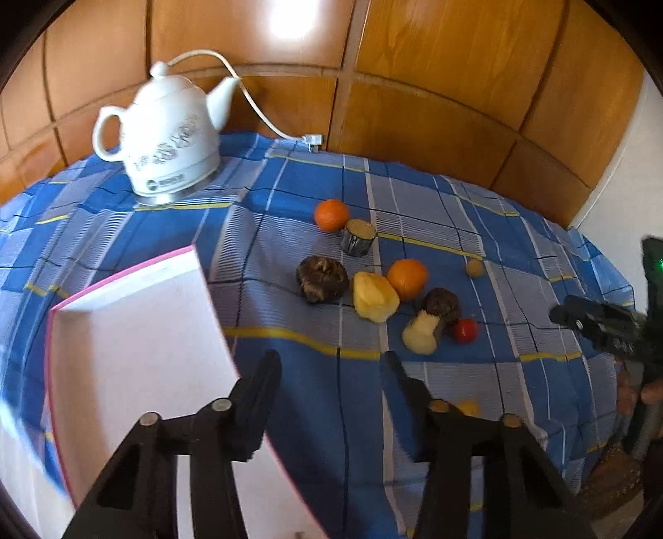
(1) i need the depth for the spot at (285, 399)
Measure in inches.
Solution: 7 inches
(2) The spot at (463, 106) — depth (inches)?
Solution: 13 inches
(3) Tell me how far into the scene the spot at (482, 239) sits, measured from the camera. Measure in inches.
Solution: 13 inches
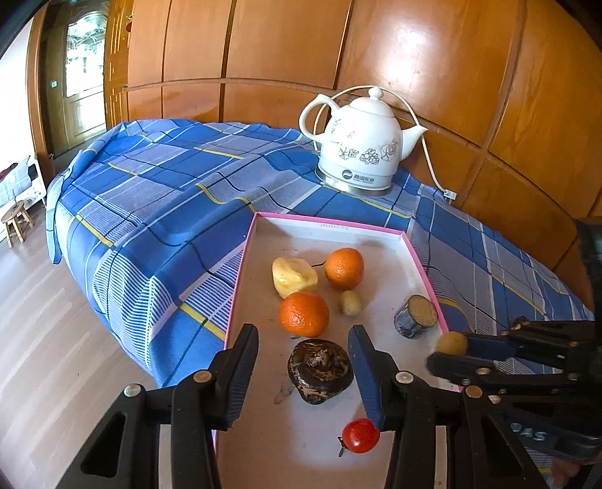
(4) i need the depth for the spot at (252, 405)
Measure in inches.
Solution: 6 inches
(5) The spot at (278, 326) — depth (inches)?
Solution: 8 inches
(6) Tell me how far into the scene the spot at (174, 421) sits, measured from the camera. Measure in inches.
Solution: 2 inches
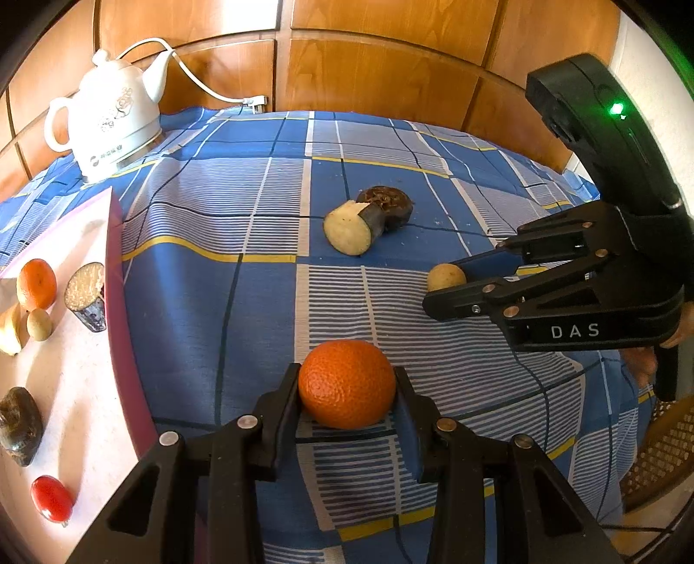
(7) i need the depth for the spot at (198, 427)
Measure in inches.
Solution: 4 inches
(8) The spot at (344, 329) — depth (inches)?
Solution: 6 inches
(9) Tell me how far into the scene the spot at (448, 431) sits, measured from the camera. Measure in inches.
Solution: 3 inches
